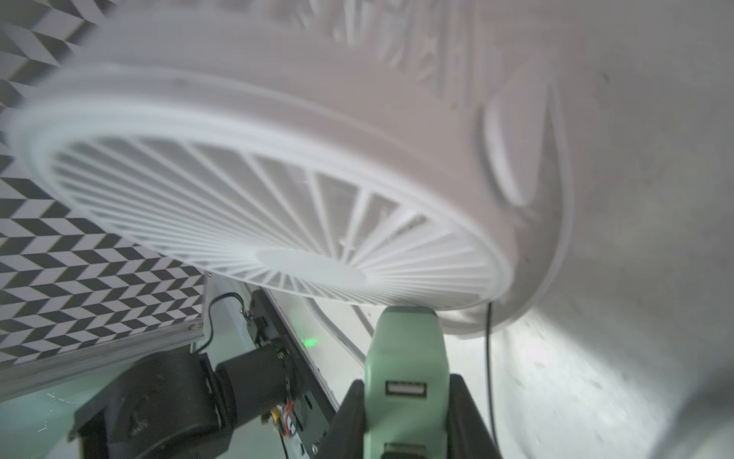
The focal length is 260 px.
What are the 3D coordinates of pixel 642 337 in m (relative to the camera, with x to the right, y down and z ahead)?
(0.098, 0.035, 0.092)

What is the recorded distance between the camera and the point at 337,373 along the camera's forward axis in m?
0.234

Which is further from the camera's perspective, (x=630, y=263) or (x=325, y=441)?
(x=630, y=263)

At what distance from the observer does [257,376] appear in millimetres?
267

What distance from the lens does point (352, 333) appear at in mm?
206

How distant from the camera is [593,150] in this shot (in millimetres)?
95

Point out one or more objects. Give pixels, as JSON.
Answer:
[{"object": "thin black cable", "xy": [488, 357]}, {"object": "mint-green USB plug adapter", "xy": [405, 350]}]

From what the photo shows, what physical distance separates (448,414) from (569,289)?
0.073 metres

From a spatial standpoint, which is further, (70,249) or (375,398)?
(70,249)

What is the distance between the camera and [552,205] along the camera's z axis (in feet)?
0.355

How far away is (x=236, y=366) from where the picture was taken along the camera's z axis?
0.268 meters

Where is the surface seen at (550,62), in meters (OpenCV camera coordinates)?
(0.070, -0.063, 0.101)

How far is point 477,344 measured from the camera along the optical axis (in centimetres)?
13.8

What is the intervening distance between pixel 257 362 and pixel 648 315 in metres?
0.303

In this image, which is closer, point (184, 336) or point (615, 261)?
point (615, 261)

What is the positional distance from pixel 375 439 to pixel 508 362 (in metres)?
0.085

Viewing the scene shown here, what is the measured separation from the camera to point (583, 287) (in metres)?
0.103
